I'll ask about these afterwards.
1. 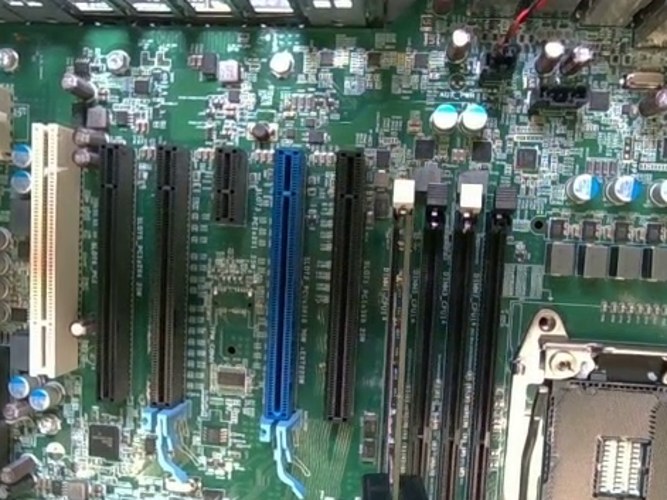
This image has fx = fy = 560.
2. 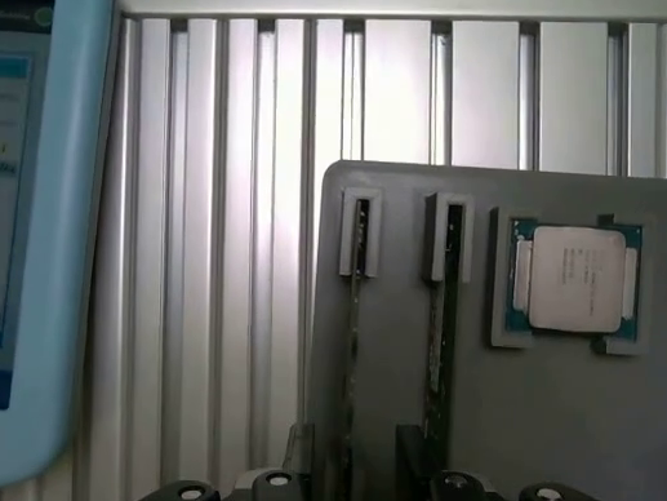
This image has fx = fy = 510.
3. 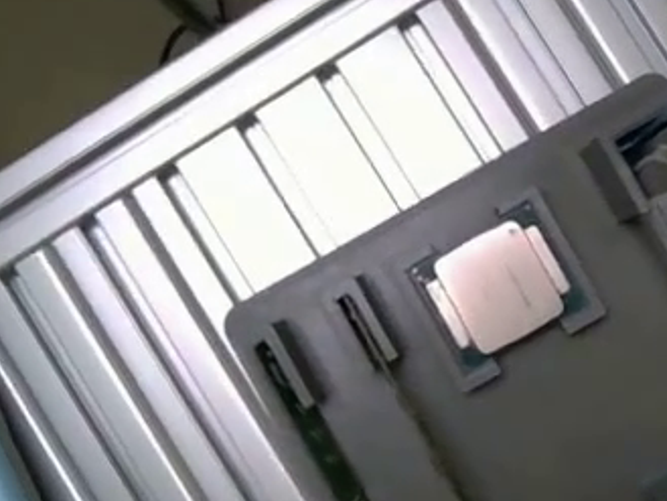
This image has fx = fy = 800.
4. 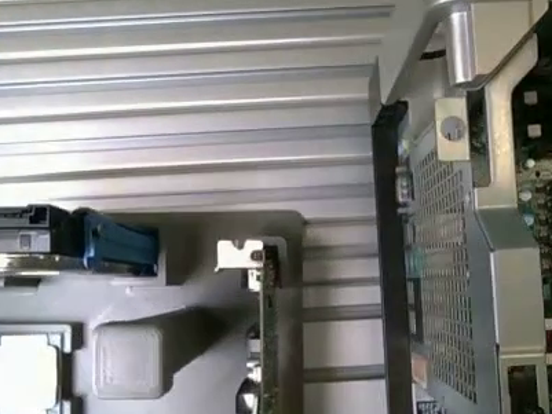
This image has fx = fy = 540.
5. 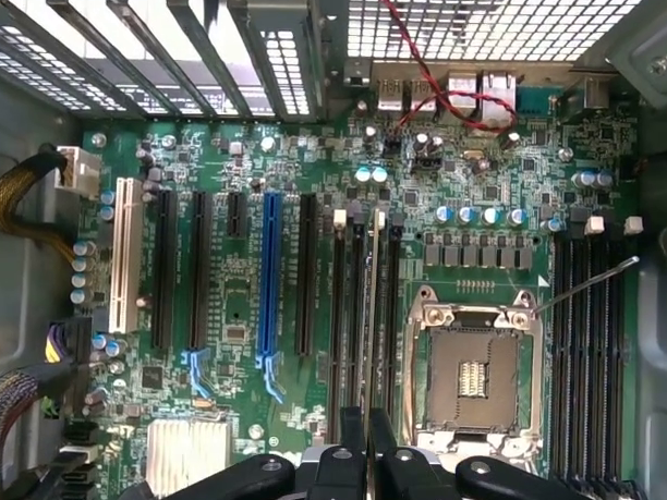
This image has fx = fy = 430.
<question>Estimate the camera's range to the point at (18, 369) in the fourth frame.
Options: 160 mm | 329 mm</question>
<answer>329 mm</answer>
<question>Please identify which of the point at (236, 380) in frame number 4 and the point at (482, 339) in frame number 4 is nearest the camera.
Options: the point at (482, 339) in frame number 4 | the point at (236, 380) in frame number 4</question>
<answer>the point at (482, 339) in frame number 4</answer>
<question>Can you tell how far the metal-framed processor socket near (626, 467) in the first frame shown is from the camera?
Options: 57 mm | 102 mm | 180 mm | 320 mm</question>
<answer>180 mm</answer>
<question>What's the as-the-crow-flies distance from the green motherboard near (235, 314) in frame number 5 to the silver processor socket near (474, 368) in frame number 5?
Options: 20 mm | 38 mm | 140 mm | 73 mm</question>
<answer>140 mm</answer>
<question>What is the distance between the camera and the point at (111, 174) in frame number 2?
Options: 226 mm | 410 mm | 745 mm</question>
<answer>226 mm</answer>
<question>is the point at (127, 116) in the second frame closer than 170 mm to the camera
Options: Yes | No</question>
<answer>No</answer>
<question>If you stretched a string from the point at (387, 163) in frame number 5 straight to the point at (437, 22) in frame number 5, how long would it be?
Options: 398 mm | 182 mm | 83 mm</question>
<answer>83 mm</answer>
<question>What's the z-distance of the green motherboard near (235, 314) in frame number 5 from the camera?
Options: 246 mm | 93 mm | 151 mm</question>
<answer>246 mm</answer>
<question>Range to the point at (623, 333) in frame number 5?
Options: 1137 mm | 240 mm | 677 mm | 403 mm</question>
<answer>240 mm</answer>
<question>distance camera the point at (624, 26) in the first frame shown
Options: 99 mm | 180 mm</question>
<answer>180 mm</answer>
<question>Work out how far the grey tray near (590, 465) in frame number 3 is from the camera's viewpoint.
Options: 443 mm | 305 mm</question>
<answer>305 mm</answer>
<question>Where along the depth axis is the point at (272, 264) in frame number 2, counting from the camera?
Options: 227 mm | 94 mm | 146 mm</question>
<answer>227 mm</answer>
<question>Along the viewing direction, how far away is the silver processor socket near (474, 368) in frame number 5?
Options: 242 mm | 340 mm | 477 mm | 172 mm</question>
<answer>242 mm</answer>
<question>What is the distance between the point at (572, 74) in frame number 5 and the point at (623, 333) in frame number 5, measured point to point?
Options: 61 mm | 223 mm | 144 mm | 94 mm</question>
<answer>144 mm</answer>
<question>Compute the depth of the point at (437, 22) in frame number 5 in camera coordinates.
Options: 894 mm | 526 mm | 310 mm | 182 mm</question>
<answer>182 mm</answer>
